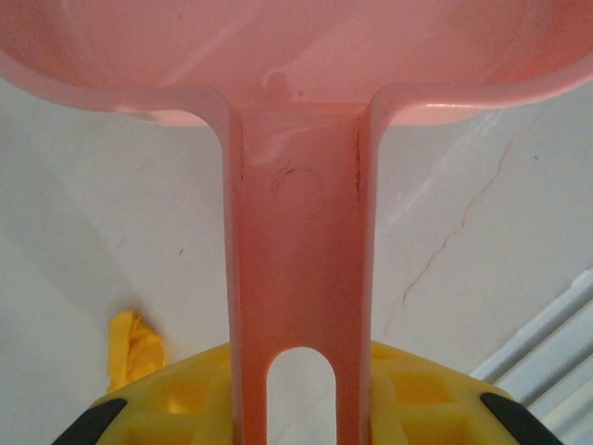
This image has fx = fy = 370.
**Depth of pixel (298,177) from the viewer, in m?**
0.071

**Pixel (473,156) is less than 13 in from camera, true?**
yep

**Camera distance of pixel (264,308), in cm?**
7.3

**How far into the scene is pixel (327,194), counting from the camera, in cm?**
7.1

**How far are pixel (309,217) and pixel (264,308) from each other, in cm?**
2.0

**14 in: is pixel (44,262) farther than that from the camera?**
nope

